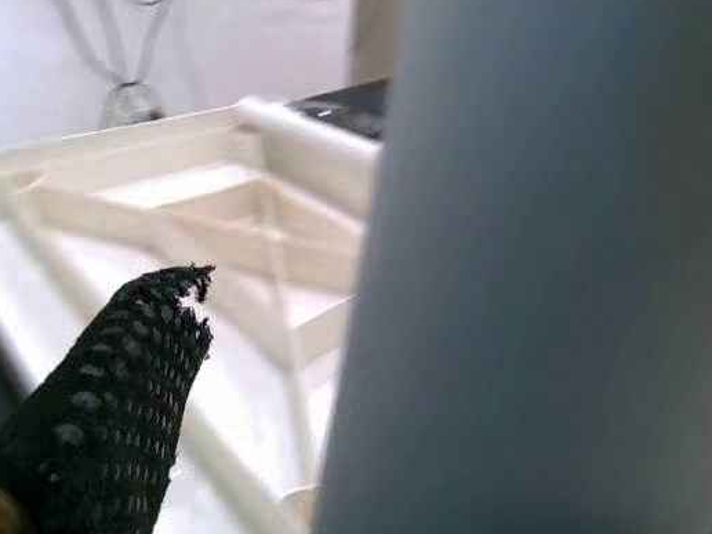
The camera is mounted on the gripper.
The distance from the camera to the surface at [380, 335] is 4.7 cm.
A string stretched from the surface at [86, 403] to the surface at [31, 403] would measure 0.8 cm.
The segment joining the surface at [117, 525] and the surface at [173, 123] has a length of 45.6 cm.
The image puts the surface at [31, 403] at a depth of 6.6 cm.
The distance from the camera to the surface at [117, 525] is 6.3 cm.
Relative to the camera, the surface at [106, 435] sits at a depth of 6.5 cm.
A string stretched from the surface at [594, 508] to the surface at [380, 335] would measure 2.3 cm.
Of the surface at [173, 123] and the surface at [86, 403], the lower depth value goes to the surface at [86, 403].
